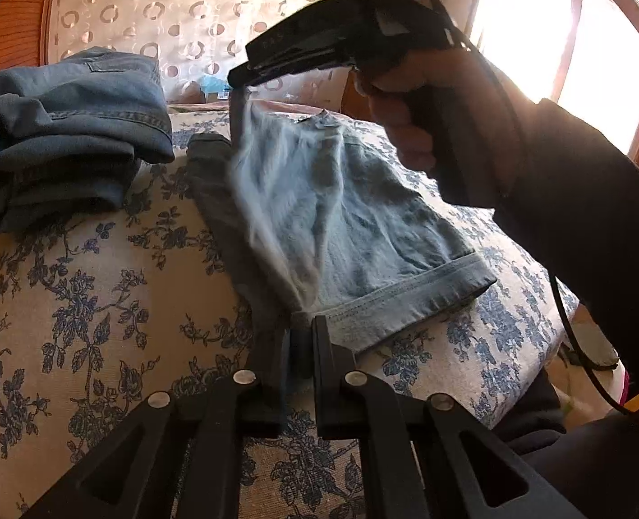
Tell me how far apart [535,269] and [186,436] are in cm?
38.2

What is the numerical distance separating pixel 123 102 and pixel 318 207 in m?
0.18

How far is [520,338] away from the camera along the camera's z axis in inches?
7.58

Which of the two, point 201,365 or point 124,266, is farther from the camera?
point 124,266

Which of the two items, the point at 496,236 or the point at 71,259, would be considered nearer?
the point at 71,259

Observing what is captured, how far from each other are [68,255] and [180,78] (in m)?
2.10

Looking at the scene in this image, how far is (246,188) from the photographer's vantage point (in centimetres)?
20.7

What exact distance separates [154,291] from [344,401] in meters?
0.13

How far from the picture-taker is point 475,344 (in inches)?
6.95

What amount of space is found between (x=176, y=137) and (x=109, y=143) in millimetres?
164

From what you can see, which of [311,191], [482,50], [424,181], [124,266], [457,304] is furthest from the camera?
[482,50]

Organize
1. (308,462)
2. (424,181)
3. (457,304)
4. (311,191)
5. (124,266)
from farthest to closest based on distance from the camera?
(424,181) → (311,191) → (457,304) → (124,266) → (308,462)

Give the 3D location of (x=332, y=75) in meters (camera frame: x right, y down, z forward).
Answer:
(0.127, -1.555, 1.981)

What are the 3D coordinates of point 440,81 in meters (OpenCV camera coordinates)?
(0.066, -0.095, 0.116)

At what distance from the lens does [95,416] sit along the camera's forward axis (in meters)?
0.08

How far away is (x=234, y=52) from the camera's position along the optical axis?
158.6 cm

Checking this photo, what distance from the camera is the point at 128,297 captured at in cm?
13.7

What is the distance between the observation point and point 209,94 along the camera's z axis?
1.56 meters

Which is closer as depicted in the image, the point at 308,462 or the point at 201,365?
the point at 308,462

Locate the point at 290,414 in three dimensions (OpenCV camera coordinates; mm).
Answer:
(-13, 75, 120)

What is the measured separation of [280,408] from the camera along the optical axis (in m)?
0.07

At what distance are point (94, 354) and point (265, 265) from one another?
115 mm

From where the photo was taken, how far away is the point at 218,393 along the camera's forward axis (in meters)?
0.07
